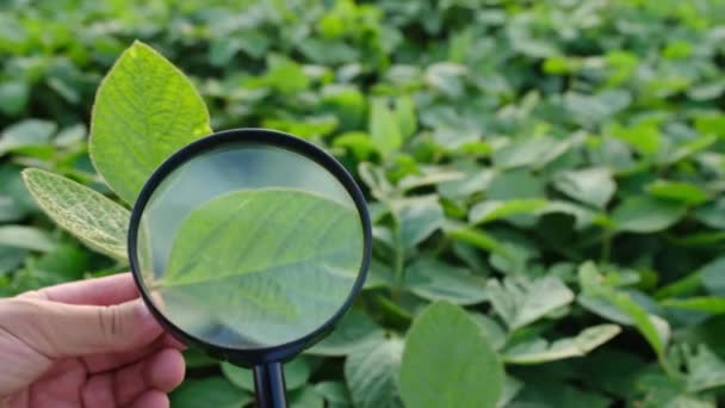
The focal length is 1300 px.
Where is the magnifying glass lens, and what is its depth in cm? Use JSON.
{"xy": [248, 247], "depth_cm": 41.8}
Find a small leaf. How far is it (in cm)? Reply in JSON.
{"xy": [142, 118], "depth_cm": 41.8}
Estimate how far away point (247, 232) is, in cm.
41.8
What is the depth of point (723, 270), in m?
0.562
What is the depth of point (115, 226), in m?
0.411
